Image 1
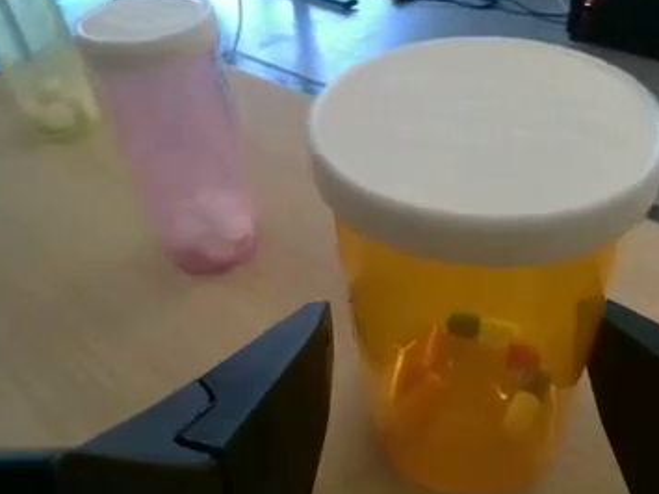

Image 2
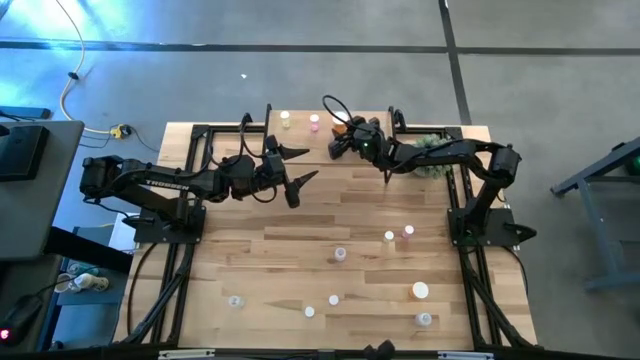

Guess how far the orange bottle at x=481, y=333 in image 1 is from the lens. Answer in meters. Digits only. 0.075
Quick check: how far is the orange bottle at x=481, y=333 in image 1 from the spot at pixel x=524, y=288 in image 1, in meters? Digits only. 0.010
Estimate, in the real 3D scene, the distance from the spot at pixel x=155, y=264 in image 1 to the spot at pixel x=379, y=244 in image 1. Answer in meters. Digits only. 0.106
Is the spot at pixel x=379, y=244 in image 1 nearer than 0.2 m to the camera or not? yes
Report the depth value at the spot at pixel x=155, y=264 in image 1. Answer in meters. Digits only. 0.163
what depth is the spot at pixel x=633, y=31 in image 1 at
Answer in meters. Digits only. 2.284
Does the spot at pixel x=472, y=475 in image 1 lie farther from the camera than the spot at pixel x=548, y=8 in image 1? no
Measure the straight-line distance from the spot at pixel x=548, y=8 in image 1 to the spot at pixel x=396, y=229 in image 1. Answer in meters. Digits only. 2.992
